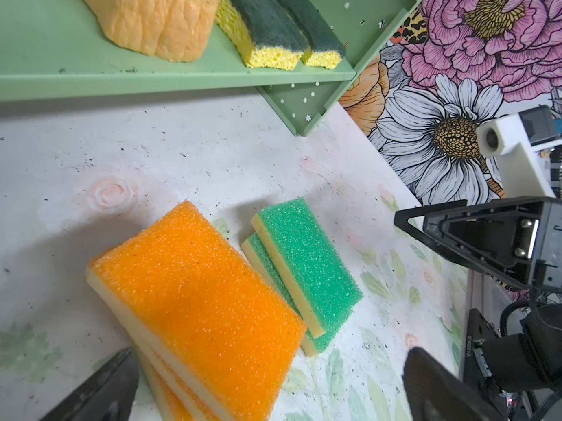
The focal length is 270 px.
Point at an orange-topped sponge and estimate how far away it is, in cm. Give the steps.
Position in the image: (224, 331)
Opposite edges: (134, 237), (279, 390)
Size in pixels = √((279 − 134)² + (390 − 237)²) = 211 px
True size ≈ 11.3 cm
Distance from the camera = focal length × true size ÷ size in pixels = 270 × 11.3 ÷ 211 = 14.5 cm
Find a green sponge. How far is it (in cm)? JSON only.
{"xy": [321, 285], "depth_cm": 24.7}
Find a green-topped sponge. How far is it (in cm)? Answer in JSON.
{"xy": [324, 53], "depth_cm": 26.8}
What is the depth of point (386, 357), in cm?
30.9
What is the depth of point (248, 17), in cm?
18.6
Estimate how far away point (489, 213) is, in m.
0.22
